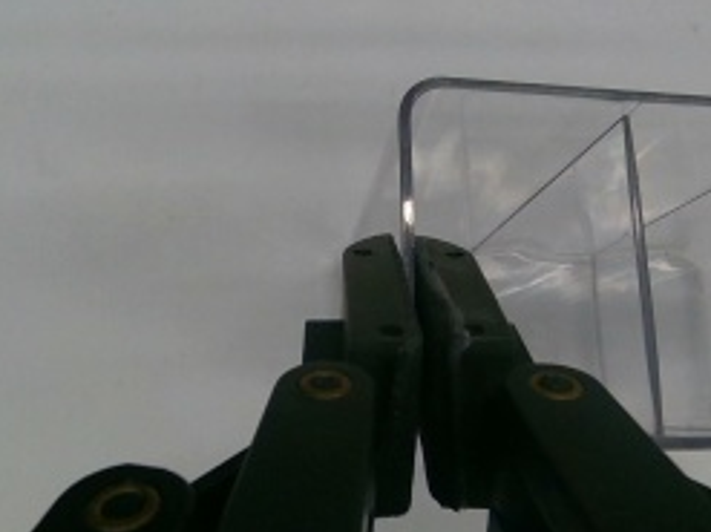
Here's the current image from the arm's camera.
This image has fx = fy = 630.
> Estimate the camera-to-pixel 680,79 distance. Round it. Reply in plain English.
Pixel 680,79 lies at roughly 23 cm from the camera.
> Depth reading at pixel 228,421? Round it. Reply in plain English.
Pixel 228,421 is at a depth of 19 cm.
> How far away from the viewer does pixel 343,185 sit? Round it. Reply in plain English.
Seen from the camera, pixel 343,185 lies at a depth of 21 cm.
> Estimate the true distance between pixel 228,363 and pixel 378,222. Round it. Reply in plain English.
The real-world distance between pixel 228,363 and pixel 378,222 is approximately 7 cm.
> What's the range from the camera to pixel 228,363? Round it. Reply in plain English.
Pixel 228,363 is at a depth of 20 cm.
